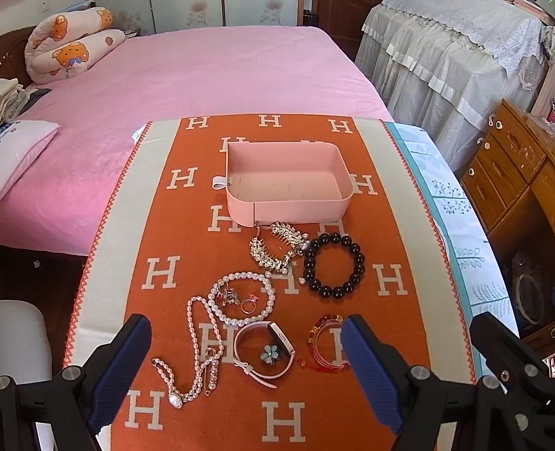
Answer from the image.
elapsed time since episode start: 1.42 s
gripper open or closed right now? Open
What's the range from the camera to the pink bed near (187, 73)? 101.7 cm
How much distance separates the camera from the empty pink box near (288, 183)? 43.0 cm
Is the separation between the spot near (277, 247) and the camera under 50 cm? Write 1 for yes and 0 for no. 1
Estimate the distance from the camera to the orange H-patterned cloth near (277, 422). 23.0 cm
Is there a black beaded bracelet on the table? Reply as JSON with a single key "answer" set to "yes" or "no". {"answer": "yes"}
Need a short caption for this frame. Jewelry and a bin on a bedroom table
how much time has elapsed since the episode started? 1.42 s
